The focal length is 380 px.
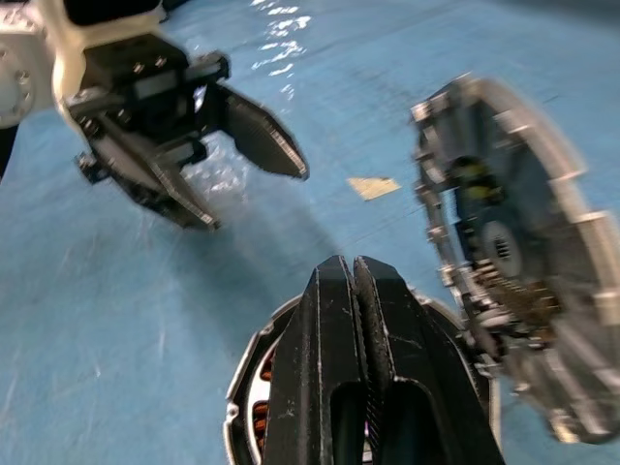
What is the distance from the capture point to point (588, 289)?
0.070m

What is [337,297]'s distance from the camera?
75mm

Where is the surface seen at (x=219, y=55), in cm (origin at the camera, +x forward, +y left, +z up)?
(19.1, 4.3, 9.0)

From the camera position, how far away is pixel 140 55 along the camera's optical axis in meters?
0.168

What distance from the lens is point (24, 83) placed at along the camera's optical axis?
21.1 centimetres

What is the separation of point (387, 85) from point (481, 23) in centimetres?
14.1

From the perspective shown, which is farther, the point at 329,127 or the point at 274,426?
the point at 329,127

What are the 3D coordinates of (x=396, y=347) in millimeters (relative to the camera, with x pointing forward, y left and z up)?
(64, -15, -19)

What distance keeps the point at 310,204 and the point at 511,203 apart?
0.547 ft

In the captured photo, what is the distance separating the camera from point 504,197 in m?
0.091

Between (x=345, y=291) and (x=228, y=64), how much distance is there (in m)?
0.157

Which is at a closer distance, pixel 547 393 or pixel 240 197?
pixel 547 393

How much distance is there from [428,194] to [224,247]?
0.149 meters

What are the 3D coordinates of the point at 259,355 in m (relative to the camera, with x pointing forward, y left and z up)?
(0.139, 0.017, -0.044)

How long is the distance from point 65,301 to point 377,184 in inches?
8.22

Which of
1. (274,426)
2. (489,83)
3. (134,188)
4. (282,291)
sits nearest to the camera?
(274,426)

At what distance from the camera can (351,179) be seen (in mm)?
257

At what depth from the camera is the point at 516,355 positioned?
101 mm

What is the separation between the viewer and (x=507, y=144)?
7.8cm

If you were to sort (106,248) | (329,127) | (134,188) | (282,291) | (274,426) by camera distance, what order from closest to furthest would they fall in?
(274,426) → (134,188) → (282,291) → (106,248) → (329,127)

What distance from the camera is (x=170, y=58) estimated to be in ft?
0.557

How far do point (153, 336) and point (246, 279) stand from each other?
0.057 metres
